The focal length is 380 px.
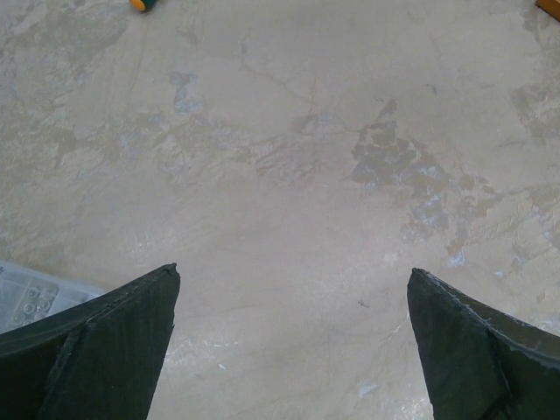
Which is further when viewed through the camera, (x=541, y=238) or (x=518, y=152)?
(x=518, y=152)

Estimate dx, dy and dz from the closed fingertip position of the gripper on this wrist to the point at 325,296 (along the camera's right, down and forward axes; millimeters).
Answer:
(40, 60, 224)

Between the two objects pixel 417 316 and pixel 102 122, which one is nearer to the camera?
pixel 417 316

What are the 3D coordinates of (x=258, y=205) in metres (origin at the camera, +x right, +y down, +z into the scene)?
(-0.022, -0.005, 0.400)

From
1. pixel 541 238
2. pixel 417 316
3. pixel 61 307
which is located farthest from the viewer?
pixel 541 238

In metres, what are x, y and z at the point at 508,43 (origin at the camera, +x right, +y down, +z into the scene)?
(0.298, -0.218, 0.462)

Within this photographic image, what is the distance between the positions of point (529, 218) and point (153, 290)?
41.7cm

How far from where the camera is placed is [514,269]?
1.234 ft

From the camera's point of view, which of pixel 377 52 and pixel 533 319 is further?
pixel 377 52

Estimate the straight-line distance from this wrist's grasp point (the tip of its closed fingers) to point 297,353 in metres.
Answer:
0.236

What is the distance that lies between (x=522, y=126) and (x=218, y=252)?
0.384 metres

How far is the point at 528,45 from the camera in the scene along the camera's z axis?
46.1cm

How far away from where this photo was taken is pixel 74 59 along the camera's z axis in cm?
45.5

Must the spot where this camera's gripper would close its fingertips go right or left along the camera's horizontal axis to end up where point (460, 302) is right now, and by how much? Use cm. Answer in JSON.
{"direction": "right", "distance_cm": 4.5}

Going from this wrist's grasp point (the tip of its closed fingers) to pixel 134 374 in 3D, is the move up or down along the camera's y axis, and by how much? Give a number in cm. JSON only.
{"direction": "down", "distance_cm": 2.2}

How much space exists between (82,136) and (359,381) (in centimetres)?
38.4

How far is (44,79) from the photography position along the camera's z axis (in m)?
0.447

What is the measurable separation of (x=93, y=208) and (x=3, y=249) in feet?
0.295

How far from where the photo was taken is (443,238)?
387mm

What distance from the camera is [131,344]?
0.360 ft

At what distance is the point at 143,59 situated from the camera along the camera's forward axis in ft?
1.492

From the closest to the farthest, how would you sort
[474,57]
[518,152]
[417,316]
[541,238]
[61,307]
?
[417,316], [61,307], [541,238], [518,152], [474,57]

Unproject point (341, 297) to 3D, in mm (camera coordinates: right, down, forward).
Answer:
(62, 88, 371)

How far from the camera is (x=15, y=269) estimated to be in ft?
1.136

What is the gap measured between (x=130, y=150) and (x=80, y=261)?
0.124 m

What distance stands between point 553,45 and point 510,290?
338 millimetres

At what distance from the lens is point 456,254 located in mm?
382
